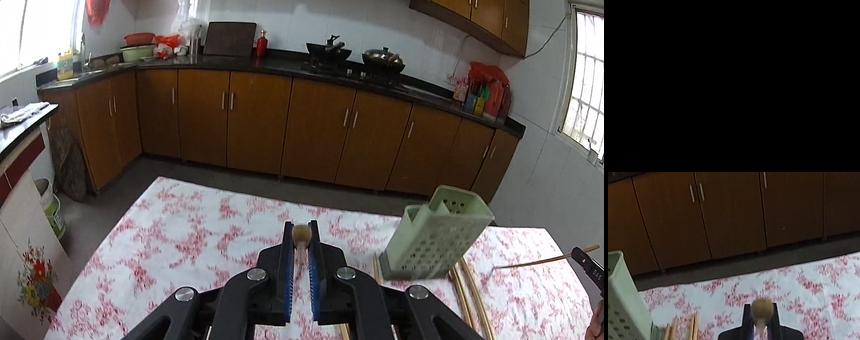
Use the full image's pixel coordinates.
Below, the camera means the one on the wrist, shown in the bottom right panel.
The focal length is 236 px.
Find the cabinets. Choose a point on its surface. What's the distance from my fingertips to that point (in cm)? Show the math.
Where the fingertips would meet: pixel (762, 318), depth ≈ 12.9 cm
Cabinets: pixel (730, 203), depth ≈ 138.9 cm
Ahead = object depth − fingertip depth = 138.9 − 12.9 = 126.0 cm
Right of the fingertips ≈ -17.7 cm
Down from the fingertips ≈ -33.8 cm
Total distance = √(ahead² + right² + down²) = √(126.0² + (-17.7)² + (-33.8)²) = 131.7 cm
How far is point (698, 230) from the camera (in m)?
1.433
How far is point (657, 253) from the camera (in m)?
1.451
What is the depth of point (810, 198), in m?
1.477
